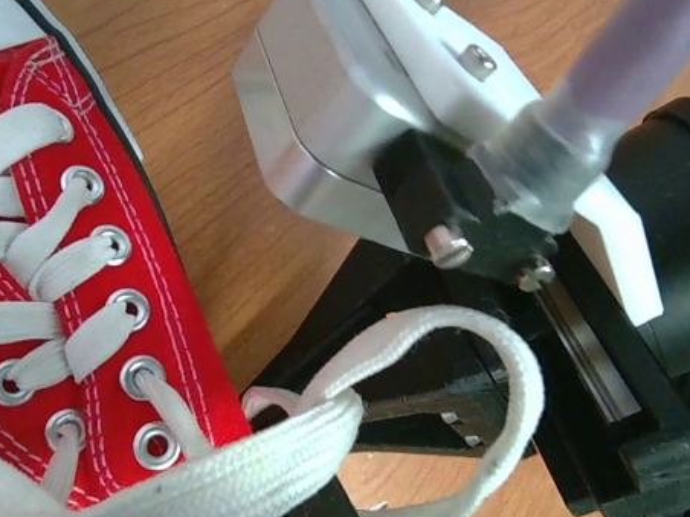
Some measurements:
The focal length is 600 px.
Prompt: does the camera sit more than 200 millimeters from the spot at pixel <115, 324>
(Y/N)
Response: N

Prompt: I'd like the distance from the camera to the spot at pixel <251, 278>.
Response: 208 millimeters

Prompt: Depth check: is the spot at pixel <556, 420> in front of the spot at pixel <298, 118> from the camera's point of view? (Y/N)
Response: N

Prompt: The spot at pixel <52, 29> closer than 70 millimeters to the lens? (Y/N)
Response: N

Prompt: Is the spot at pixel <583, 26> nearer the camera than the spot at pixel <301, 173>, or is it the reverse?
Response: the spot at pixel <301, 173>

